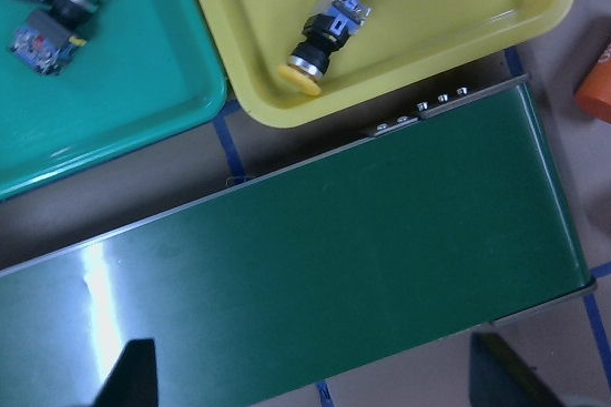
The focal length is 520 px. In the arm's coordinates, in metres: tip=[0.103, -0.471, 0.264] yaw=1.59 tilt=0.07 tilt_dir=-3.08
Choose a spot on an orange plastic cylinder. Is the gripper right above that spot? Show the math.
Orange plastic cylinder: pixel (600, 94)
Where the gripper would land: (291, 234)
Error right in the image ≈ 0.231 m
Error up in the image ≈ 0.094 m
Image right, in the arm's axes = (cos(yaw), sin(yaw)) = (cos(1.59), sin(1.59)) = (-0.019, 1.000)
Image up, in the arm's axes = (-sin(yaw), cos(yaw)) = (-1.000, -0.019)
Move = error right · image right + error up · image up = 0.231 · (-0.019, 1.000) + 0.094 · (-1.000, -0.019) = (-0.098, 0.229) m
Target = tip + move = (0.103, -0.471) + (-0.098, 0.229) = (0.005, -0.242) m
Length of the move = √((-0.098)² + 0.229²) = 0.249 m
Lined up (within 0.02 m)? 0.249 ≥ 0.02, so no
